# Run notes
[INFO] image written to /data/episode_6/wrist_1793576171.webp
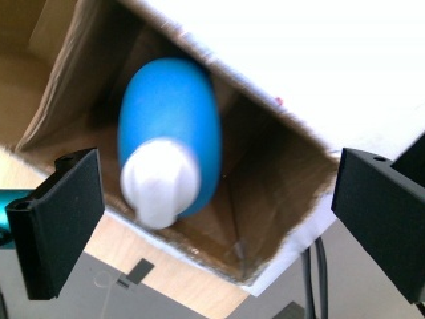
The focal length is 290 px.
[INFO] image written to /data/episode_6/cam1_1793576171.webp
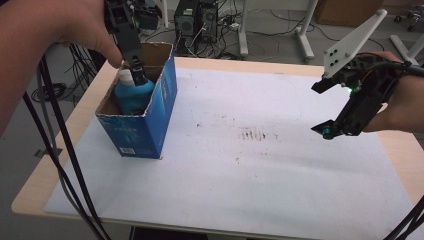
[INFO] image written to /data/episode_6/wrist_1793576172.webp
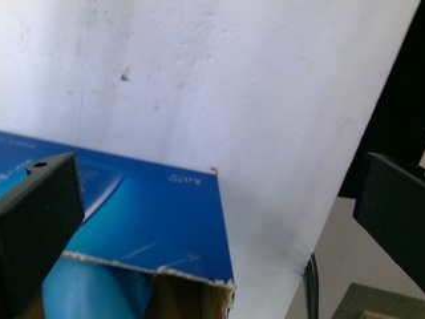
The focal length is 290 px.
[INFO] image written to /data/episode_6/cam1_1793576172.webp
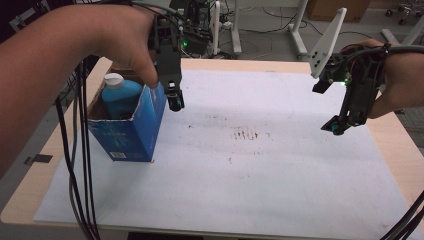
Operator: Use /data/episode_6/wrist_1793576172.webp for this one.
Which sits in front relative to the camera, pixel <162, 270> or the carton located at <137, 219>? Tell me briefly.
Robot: Pixel <162, 270>, I think.
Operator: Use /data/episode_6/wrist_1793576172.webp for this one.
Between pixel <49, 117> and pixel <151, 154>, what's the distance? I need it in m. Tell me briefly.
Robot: About 0.112 meters, straight-line.
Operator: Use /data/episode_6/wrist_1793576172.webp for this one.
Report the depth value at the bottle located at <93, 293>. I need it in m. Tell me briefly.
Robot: Somewhere near 0.172 meters.
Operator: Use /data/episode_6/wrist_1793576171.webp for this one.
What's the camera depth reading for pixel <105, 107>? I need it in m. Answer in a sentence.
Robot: The camera is 0.272 meters from pixel <105, 107>.
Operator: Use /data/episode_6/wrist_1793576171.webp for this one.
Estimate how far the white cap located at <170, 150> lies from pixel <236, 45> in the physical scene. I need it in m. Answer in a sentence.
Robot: It comes to 0.201 meters.
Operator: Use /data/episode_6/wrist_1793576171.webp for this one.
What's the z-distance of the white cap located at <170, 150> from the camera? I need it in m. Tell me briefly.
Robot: About 0.115 meters from the camera.
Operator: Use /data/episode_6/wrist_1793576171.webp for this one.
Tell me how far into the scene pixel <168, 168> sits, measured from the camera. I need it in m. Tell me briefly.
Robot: Roughly 0.112 meters from the viewpoint.
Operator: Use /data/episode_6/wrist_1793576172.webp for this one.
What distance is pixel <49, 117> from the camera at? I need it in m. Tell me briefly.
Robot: About 0.284 meters.
